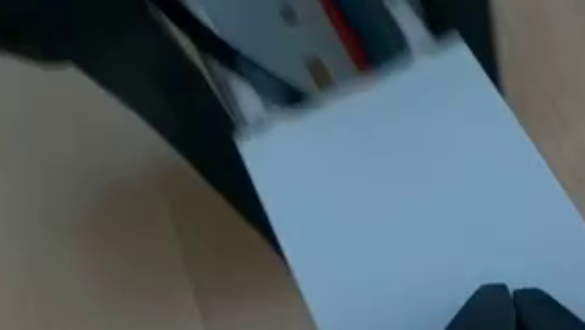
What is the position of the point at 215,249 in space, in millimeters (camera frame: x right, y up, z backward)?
(-18, -21, -172)

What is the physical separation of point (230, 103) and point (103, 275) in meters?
0.063

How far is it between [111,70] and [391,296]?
0.070 m

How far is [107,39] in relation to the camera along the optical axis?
0.133m

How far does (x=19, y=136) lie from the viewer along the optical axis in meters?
0.201

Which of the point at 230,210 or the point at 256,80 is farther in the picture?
the point at 230,210

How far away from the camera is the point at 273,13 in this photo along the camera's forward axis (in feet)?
0.475

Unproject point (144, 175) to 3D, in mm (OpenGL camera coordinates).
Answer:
(-37, -3, -186)

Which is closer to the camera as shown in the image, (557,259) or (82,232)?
(557,259)

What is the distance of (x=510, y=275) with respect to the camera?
0.102 m

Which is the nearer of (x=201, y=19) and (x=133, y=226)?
(x=201, y=19)

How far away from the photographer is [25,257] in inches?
7.29

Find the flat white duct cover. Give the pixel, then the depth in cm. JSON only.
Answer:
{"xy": [432, 220], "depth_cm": 10.9}

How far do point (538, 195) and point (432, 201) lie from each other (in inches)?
0.73

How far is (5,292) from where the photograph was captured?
0.599 feet

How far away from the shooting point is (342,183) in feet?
0.385

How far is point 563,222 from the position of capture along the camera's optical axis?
0.349 feet
